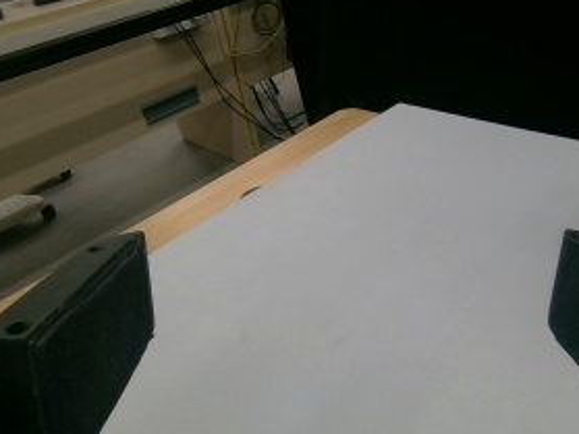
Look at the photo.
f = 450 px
Query: If I'm looking through this camera, how far away is pixel (221, 387)?
Result: approximately 0.307m
Query: Depth comparison between pixel (77, 75) and pixel (488, 146): which is farther?
Result: pixel (77, 75)
Query: Estimate how far from the lens pixel (503, 277) is.
Result: approximately 0.340m
Query: Give me the range from the camera to pixel (57, 173).
Result: approximately 1.372m
Query: Tell which is farther away: pixel (221, 208) or pixel (98, 171).
Result: pixel (98, 171)
Query: Distance of pixel (98, 171) relative to pixel (221, 208)?
Result: approximately 1.748m
Query: Please estimate how far pixel (503, 277) lies from pixel (57, 173).
Result: approximately 1.357m
